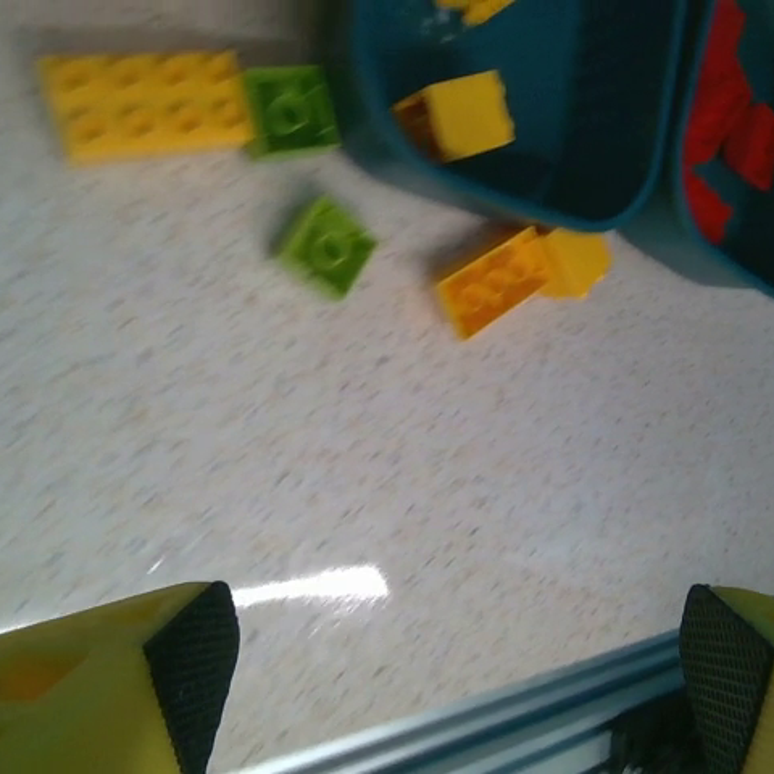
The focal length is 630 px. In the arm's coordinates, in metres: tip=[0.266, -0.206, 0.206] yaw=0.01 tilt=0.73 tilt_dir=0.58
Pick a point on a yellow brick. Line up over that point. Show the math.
Yellow brick: at (576, 258)
Going straight down, the gripper lands at: (170, 432)
Error right in the image: about 0.192 m
Error up in the image: about 0.075 m
Image right, in the arm's axes = (cos(yaw), sin(yaw)) = (cos(0.01), sin(0.01)) = (1.000, 0.010)
Image up, in the arm's axes = (-sin(yaw), cos(yaw)) = (-0.010, 1.000)
Move = error right * image right + error up * image up = 0.192 * (1.000, 0.010) + 0.075 * (-0.010, 1.000) = (0.191, 0.077) m
Goal = tip + move = (0.266, -0.206) + (0.191, 0.077) = (0.457, -0.129) m
Distance to move = sqrt(0.191^2 + 0.077^2) = 0.206 m
Lined up before moving (within 0.02 m)? 0.206 >= 0.02, so no
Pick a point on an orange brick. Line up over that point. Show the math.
Orange brick: at (491, 279)
Going straight down, the gripper lands at: (170, 432)
Error right in the image: about 0.147 m
Error up in the image: about 0.064 m
Image right, in the arm's axes = (cos(yaw), sin(yaw)) = (cos(0.01), sin(0.01)) = (1.000, 0.010)
Image up, in the arm's axes = (-sin(yaw), cos(yaw)) = (-0.010, 1.000)
Move = error right * image right + error up * image up = 0.147 * (1.000, 0.010) + 0.064 * (-0.010, 1.000) = (0.146, 0.065) m
Goal = tip + move = (0.266, -0.206) + (0.146, 0.065) = (0.412, -0.141) m
Distance to move = sqrt(0.146^2 + 0.065^2) = 0.160 m
Lined up before moving (within 0.02 m)? 0.160 >= 0.02, so no
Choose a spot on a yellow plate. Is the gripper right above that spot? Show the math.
Yellow plate: at (141, 104)
Going straight down, the gripper lands at: (170, 432)
Error right in the image: about -0.009 m
Error up in the image: about 0.119 m
Image right, in the arm's axes = (cos(yaw), sin(yaw)) = (cos(0.01), sin(0.01)) = (1.000, 0.010)
Image up, in the arm's axes = (-sin(yaw), cos(yaw)) = (-0.010, 1.000)
Move = error right * image right + error up * image up = -0.009 * (1.000, 0.010) + 0.119 * (-0.010, 1.000) = (-0.010, 0.119) m
Goal = tip + move = (0.266, -0.206) + (-0.010, 0.119) = (0.256, -0.087) m
Distance to move = sqrt((-0.010)^2 + 0.119^2) = 0.119 m
Lined up (within 0.02 m)? 0.119 >= 0.02, so no
